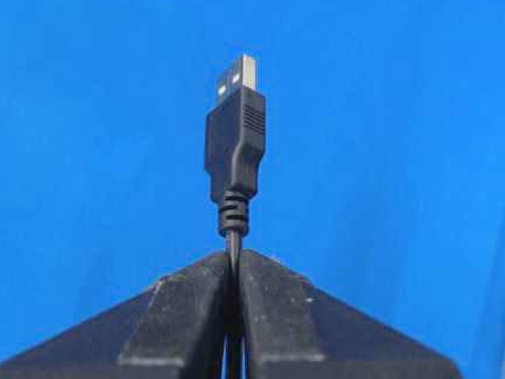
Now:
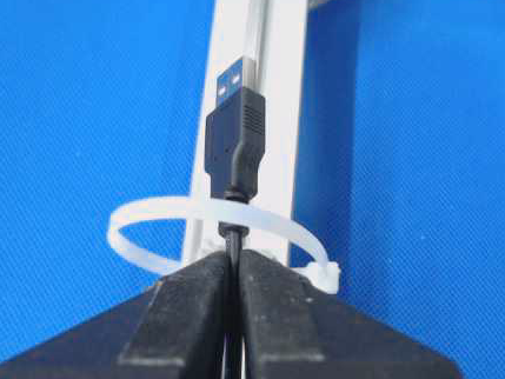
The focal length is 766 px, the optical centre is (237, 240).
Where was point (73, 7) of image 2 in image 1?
[425, 66]
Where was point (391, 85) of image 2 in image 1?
out of view
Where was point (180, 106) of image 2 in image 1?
out of view
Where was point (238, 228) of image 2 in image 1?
on the gripper
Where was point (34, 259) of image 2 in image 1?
[376, 307]
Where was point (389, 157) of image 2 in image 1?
out of view
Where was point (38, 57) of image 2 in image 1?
[390, 109]
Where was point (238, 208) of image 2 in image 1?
moved
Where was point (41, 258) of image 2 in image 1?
[382, 308]
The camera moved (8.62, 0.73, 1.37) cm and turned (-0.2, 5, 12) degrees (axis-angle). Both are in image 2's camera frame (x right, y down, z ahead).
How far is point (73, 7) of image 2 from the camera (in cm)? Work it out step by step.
Same point in image 1: (425, 66)
Lens distortion: small
With the camera's turn undone = (425, 66) rotated by (0.2, -5, -12) degrees = (316, 38)
Parallax in x = 316 - 73 = 243 px
Pixels from centre = 316 - 237 = 79 px
Depth = (focal length × move right - pixels from centre × move ahead) / parallax = (766 × 8.62 - 79 × 1.37) / 243 = (6602.92 - 108.23) / 243 = 6494.69 / 243 = 26.7 cm
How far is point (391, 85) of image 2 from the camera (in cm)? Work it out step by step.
Same point in image 1: out of view, so can't triangulate
Depth ≈ 26.7 cm
